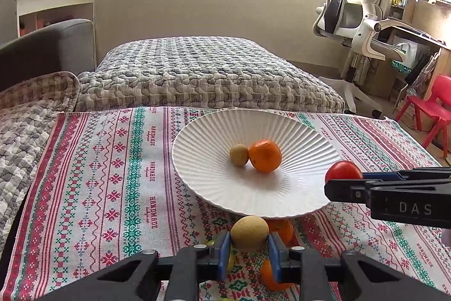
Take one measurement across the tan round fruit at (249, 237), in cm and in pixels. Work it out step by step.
True size ≈ 2.4 cm
Edge pixels: (249, 215), (250, 252)
Size in pixels = √((250 − 249)² + (252 − 215)²) = 37 px
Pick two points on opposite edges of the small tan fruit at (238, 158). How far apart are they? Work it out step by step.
True size ≈ 3.0 cm
Edge pixels: (238, 144), (238, 167)
Size in pixels = 167 − 144 = 23 px
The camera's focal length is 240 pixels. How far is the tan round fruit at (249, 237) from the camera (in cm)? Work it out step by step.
Distance = focal length × true size / size in pixels = 240 × 2.4 / 37 = 15.6 cm
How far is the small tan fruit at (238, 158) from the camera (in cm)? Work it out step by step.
Distance = focal length × true size / size in pixels = 240 × 3.0 / 23 = 31.3 cm
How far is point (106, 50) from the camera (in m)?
1.408
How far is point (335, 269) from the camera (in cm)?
9.0
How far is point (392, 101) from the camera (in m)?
1.863
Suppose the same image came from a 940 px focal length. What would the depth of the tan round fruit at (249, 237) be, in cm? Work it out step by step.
Distance = focal length × true size / size in pixels = 940 × 2.4 / 37 = 61.0 cm
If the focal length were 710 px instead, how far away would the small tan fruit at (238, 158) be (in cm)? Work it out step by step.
Distance = focal length × true size / size in pixels = 710 × 3.0 / 23 = 92.6 cm
